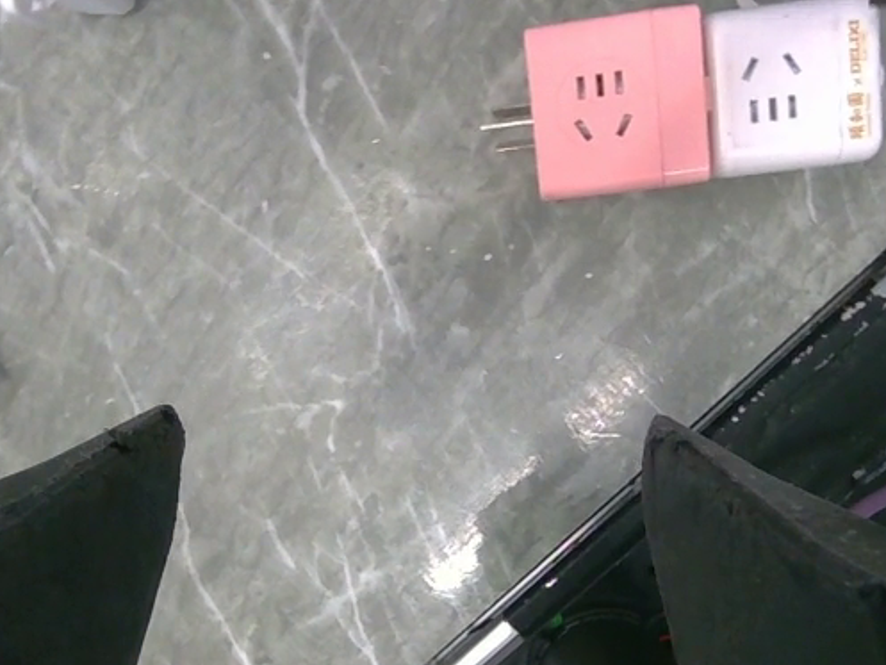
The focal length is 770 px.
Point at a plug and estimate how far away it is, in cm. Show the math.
Pixel: (615, 113)
Endpoints: (586, 21), (607, 192)
Size in the image = √((607 - 586)² + (192 - 21)²) = 172 px
Real size ≈ 5.8 cm
Depth = focal length × real size / size in the image = 770 × 5.8 / 172 = 26.0 cm
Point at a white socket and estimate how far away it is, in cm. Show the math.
Pixel: (794, 50)
Endpoints: (710, 93), (880, 77)
Size in the image = √((880 - 710)² + (93 - 77)²) = 171 px
Real size ≈ 5.6 cm
Depth = focal length × real size / size in the image = 770 × 5.6 / 171 = 25.2 cm
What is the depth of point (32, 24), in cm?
32.5
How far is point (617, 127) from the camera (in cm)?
26.3
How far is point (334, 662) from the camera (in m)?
0.37
